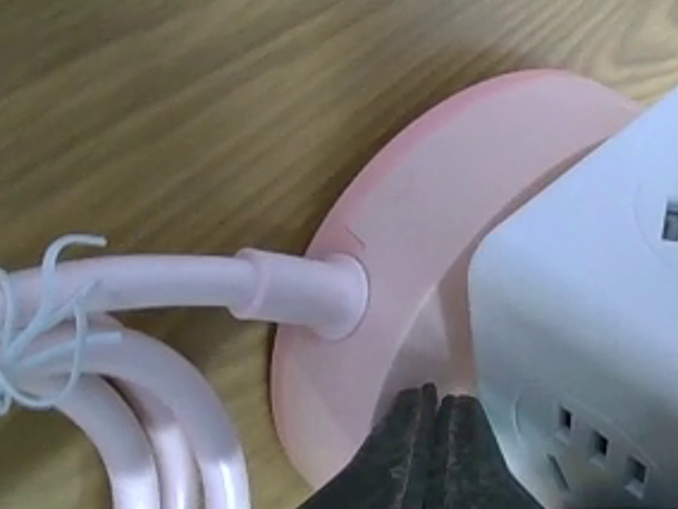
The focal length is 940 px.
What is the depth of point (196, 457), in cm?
14.4
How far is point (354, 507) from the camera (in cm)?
9.4
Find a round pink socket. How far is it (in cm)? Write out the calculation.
Position in the image: (492, 146)
Edge pixels: (300, 472), (534, 72)
Apparent span = √((534 − 300)² + (472 − 72)²) = 463 px
Physical span ≈ 8.2 cm
Distance from the camera = focal length × physical span / apparent span = 940 × 8.2 / 463 = 16.6 cm
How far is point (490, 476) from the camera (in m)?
0.103
